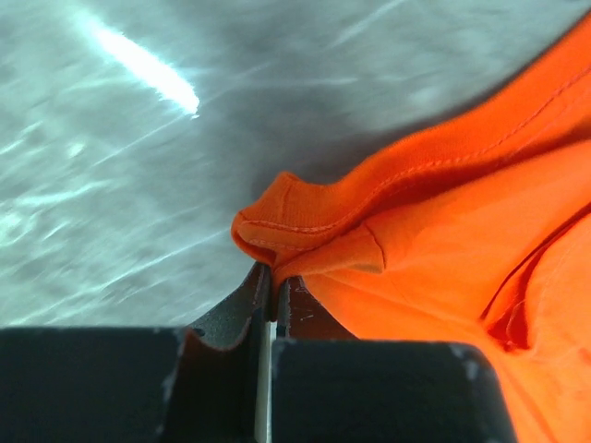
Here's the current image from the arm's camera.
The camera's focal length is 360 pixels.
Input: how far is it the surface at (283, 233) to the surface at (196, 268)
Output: About 54 mm.
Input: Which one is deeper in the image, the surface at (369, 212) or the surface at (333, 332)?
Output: The surface at (369, 212).
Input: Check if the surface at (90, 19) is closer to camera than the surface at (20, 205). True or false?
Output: True.
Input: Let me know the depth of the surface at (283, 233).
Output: About 144 mm.
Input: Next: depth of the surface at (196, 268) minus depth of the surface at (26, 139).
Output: About 44 mm.
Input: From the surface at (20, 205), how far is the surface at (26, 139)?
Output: About 30 mm.
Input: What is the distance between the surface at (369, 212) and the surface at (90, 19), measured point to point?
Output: About 118 mm.
